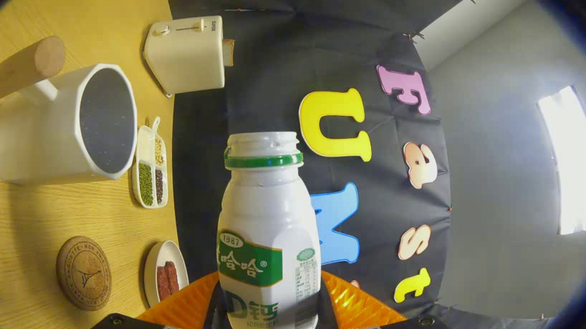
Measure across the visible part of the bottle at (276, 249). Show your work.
Real size: about 4.8 cm
Opposite edges: (216, 249), (319, 249)
Size in pixels = 319 - 216 = 103 px
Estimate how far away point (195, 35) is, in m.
0.490
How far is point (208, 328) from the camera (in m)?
0.076
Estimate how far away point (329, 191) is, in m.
0.883
